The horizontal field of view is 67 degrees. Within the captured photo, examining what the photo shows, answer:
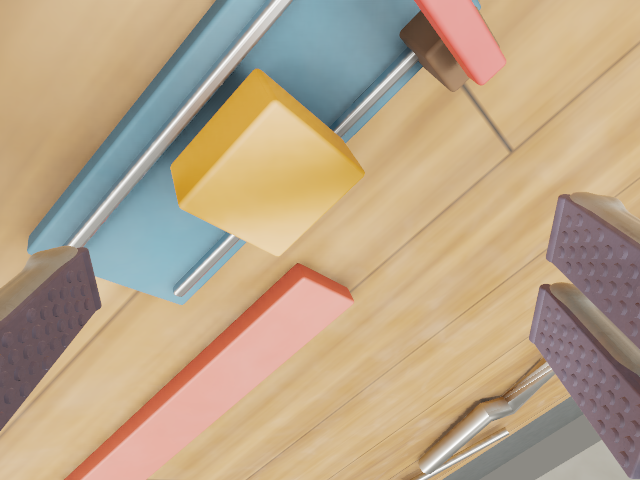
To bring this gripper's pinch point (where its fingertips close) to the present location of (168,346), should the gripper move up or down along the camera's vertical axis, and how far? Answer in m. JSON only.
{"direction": "down", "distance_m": 0.056}

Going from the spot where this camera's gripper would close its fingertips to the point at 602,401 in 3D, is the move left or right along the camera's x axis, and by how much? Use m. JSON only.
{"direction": "right", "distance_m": 0.062}

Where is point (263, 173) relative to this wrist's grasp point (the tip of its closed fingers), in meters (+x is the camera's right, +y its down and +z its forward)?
(-0.019, -0.032, 0.033)

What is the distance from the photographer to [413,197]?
0.276m

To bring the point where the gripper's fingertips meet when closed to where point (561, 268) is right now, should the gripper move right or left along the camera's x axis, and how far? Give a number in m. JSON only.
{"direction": "right", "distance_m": 0.061}

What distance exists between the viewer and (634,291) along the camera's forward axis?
0.093m

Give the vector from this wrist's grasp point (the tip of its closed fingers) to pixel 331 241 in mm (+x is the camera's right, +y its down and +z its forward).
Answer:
(7, -8, 147)

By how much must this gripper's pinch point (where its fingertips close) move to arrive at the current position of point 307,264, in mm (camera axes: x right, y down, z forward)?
(-7, 6, 154)

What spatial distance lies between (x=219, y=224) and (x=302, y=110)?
5.0 cm

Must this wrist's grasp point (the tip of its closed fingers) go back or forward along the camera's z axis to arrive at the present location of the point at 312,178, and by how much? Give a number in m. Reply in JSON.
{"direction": "forward", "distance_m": 0.042}

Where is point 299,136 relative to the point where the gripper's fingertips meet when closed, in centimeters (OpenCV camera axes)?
(-0.7, -4.3, 2.8)

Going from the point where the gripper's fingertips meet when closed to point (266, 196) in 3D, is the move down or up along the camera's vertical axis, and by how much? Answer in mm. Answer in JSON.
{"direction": "up", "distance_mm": 24}

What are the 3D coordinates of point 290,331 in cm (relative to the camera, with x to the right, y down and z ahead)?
(-1.8, 5.7, 30.0)

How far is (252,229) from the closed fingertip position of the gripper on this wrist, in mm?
57

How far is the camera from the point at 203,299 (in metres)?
0.274

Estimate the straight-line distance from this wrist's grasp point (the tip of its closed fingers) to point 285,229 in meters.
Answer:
0.058

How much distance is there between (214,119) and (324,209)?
2.05 inches

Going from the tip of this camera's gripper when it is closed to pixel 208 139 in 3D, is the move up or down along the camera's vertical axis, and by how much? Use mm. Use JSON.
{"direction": "up", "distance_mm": 44}

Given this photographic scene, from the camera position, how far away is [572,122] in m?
0.278

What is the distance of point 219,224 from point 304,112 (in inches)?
1.97
